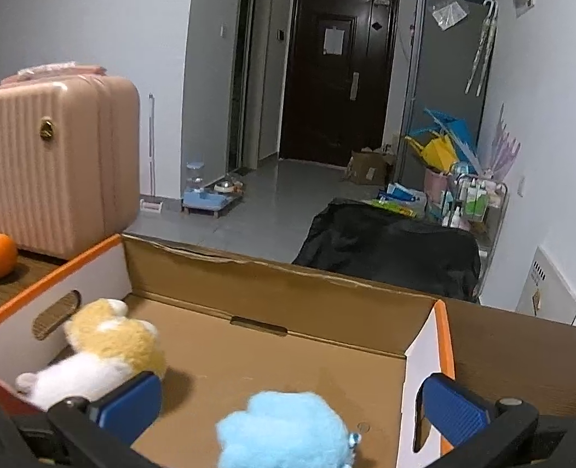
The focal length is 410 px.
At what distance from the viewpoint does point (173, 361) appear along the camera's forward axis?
335 millimetres

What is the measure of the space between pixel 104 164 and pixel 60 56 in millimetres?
3057

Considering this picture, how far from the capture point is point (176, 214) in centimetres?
294.4

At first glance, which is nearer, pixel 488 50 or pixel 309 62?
pixel 488 50

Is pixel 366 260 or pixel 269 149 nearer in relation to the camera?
pixel 366 260

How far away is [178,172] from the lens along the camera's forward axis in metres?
2.837

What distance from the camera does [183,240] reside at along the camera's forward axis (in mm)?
2517

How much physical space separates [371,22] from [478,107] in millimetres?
2181

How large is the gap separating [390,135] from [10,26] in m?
4.138

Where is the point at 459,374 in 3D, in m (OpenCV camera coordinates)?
(0.163, 0.130, 0.346)

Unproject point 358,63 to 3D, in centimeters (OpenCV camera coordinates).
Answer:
(78.8, -195.4, 431.1)

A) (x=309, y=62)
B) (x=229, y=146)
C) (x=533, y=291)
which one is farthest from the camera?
(x=309, y=62)

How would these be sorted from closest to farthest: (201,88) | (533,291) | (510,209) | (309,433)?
(309,433) → (533,291) → (510,209) → (201,88)

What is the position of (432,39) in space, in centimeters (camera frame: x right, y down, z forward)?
(98.0, -136.7, 246.9)

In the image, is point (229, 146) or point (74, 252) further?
point (229, 146)

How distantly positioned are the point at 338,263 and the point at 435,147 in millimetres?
1555

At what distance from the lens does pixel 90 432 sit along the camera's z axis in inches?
2.72

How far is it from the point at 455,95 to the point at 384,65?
191.8 cm

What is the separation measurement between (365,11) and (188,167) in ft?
9.236

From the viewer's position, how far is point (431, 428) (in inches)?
8.62

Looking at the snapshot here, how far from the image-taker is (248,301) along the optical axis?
1.283ft

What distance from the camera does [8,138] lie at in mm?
424

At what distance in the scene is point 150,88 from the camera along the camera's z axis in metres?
2.642
